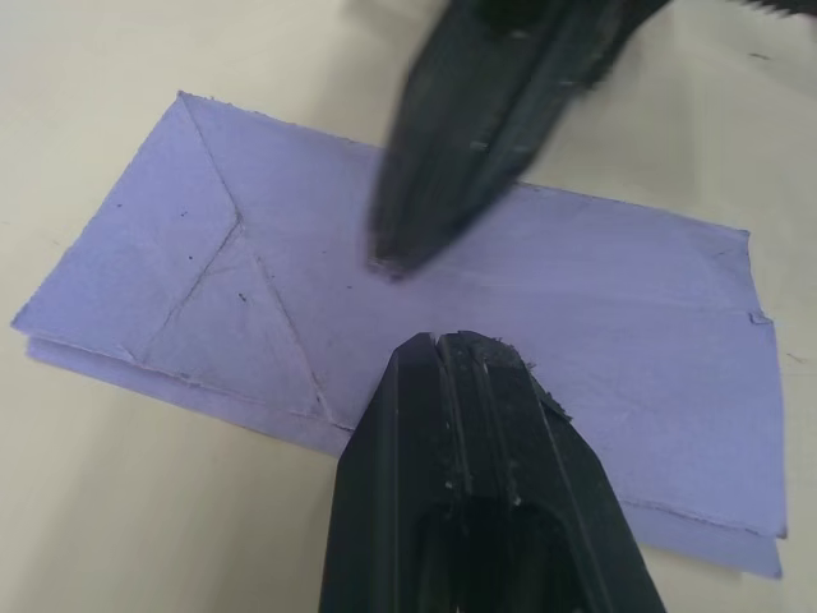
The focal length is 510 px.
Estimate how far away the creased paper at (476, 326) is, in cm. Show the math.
Real size ≈ 14.4 cm
Edge pixels: (93, 219), (782, 412)
Size in pixels = √((782 - 93)² + (412 - 219)²) = 716 px
Depth = focal length · real size / size in pixels = 510 · 14.4 / 716 = 10.3 cm
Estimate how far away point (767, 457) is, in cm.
9.0
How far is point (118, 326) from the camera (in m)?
0.095
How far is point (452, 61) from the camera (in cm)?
9.0
